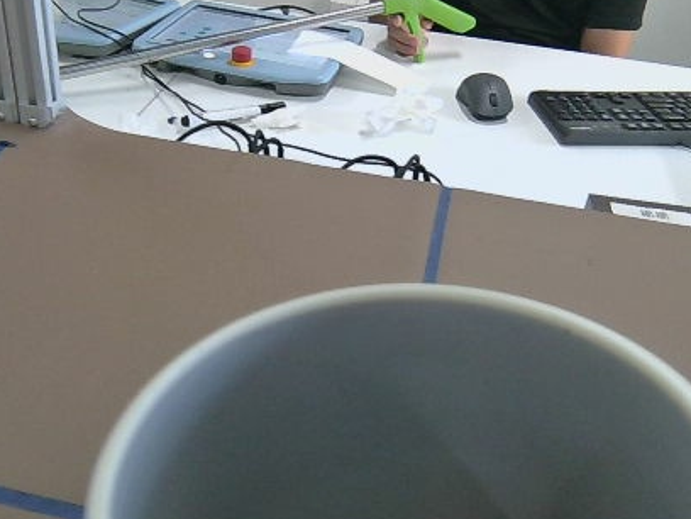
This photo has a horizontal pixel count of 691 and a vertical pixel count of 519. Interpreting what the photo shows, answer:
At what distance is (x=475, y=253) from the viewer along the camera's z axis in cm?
63.5

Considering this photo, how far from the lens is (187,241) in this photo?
0.61 metres

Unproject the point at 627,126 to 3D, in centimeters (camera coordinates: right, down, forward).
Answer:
(37.1, -17.6, 104.2)

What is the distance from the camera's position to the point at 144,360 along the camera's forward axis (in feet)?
1.64

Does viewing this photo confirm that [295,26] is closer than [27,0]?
No

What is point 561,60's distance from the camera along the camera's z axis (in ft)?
4.15

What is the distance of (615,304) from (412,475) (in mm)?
491

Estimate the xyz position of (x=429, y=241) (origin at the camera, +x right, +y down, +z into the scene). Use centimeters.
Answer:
(6.8, -1.5, 64.2)

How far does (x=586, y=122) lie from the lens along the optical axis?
1041 mm

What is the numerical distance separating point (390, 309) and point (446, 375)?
0.056 ft

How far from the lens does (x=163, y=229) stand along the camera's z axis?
61.9 centimetres

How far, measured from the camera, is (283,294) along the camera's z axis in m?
0.57

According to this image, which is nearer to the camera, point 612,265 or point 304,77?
point 612,265

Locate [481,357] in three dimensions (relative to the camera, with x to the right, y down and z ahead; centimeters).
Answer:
(2.3, 1.7, 13.5)

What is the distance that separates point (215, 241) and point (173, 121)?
41.0cm

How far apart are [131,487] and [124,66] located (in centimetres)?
106.1

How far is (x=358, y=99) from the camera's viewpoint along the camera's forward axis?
107.7 centimetres

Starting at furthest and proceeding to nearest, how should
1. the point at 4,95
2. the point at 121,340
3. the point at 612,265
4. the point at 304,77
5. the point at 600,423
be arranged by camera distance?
the point at 304,77
the point at 4,95
the point at 612,265
the point at 121,340
the point at 600,423

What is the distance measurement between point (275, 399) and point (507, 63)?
3.892 feet

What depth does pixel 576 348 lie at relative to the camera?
5.07 inches

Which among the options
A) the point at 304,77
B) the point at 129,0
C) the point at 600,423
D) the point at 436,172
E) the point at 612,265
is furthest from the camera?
the point at 129,0

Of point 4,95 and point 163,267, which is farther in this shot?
point 4,95

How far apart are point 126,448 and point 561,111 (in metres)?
1.03
